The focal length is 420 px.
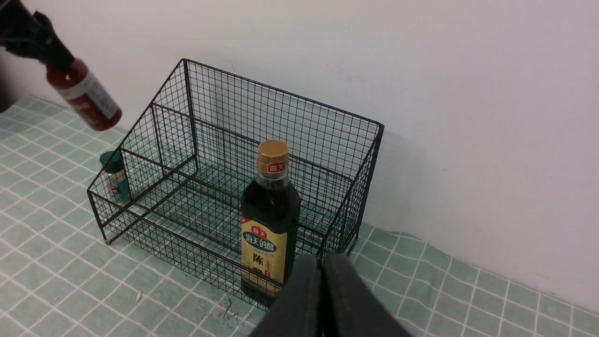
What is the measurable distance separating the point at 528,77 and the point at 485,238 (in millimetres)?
277

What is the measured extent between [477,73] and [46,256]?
27.77 inches

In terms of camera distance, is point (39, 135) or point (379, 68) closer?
point (379, 68)

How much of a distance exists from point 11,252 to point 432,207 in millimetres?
690

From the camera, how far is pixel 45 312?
1.996 feet

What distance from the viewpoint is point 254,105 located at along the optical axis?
75.4 centimetres

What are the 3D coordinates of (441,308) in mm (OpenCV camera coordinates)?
(204, 203, 655)

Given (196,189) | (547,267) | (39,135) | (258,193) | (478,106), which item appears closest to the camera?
(258,193)

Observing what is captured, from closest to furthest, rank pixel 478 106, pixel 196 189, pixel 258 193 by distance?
pixel 258 193
pixel 478 106
pixel 196 189

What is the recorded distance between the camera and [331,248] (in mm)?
680

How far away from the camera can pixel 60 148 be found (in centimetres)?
91.2

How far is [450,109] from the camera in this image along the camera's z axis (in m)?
0.59

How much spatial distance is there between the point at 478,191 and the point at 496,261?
14.1cm

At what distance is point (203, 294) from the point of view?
2.119 feet

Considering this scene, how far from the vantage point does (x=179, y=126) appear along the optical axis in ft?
2.87

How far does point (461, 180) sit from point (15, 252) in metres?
0.72

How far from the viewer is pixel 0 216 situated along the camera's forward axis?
2.466ft

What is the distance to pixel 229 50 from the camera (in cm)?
71.2

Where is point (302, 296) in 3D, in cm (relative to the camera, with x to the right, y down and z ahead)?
(-0.1, 2.6, 9.1)

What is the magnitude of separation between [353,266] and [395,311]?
0.10 metres

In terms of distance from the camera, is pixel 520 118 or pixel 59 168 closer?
pixel 520 118

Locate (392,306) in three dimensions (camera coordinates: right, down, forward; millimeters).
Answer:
(128, 199, 649)

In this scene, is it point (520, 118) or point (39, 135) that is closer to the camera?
point (520, 118)
